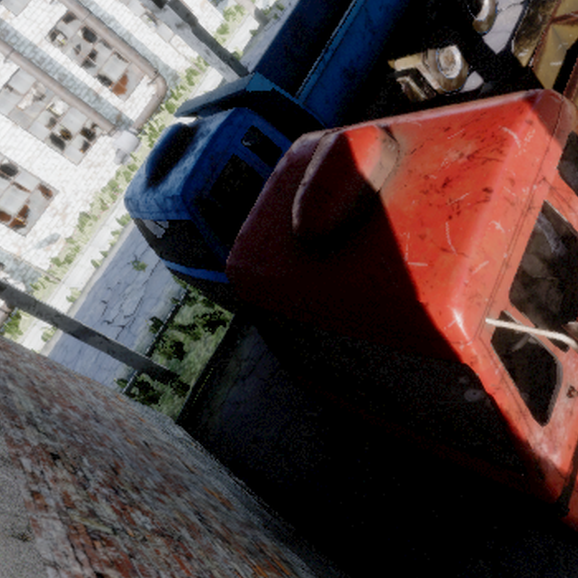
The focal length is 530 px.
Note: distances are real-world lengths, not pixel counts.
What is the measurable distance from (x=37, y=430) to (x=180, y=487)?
71.6 inches

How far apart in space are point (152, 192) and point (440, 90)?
581cm

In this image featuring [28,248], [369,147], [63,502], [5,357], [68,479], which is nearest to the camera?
[369,147]

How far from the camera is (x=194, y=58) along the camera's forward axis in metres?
29.7

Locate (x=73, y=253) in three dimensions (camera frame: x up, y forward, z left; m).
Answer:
(1.84, 24.81, 10.13)

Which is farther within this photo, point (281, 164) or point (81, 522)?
point (281, 164)

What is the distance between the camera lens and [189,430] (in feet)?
35.8

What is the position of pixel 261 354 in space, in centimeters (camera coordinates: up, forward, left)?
(-115, 1044, 53)

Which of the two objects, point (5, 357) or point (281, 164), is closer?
point (281, 164)

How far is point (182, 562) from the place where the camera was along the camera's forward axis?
4338 mm

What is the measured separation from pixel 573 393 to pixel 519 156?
4.99ft

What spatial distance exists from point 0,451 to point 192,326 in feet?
27.1

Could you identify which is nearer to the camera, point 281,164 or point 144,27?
point 281,164

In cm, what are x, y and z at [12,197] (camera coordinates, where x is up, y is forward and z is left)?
(699, 3836, 2046)

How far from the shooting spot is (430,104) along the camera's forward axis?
9.19 m

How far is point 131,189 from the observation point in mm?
9045

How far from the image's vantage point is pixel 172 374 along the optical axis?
40.9ft

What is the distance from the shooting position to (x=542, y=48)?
21.2 ft

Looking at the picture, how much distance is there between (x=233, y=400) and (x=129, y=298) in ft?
26.1

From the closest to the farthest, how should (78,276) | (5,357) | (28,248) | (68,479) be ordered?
(68,479), (5,357), (78,276), (28,248)

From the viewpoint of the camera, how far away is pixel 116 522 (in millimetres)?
4330

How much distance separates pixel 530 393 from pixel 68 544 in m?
3.08

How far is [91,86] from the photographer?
27.3m
